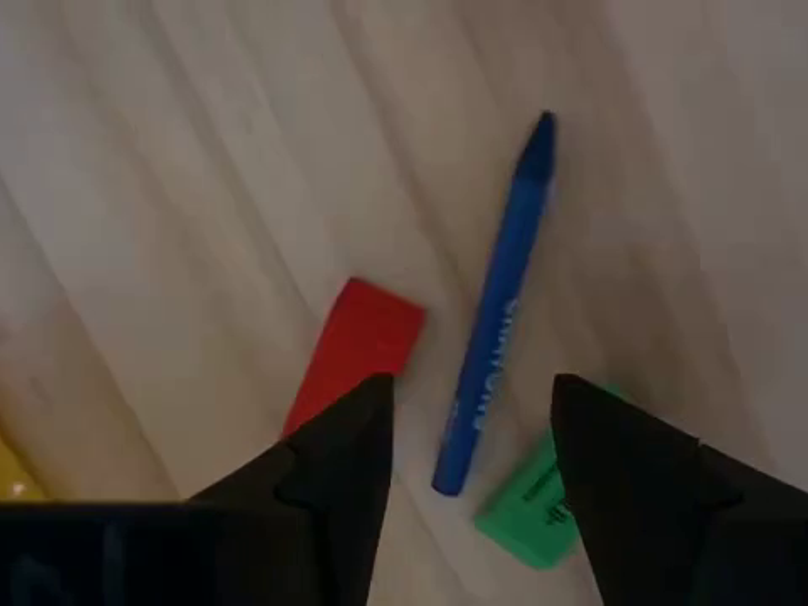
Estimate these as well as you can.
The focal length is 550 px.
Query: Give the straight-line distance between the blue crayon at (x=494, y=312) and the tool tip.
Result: 0.022 m.
